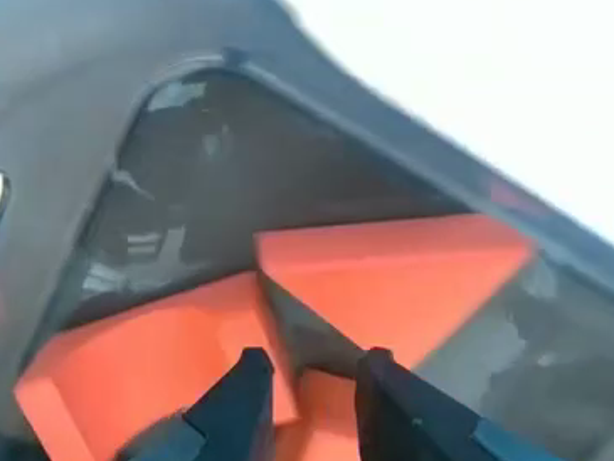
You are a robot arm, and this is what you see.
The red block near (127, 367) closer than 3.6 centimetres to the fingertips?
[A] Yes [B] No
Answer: B
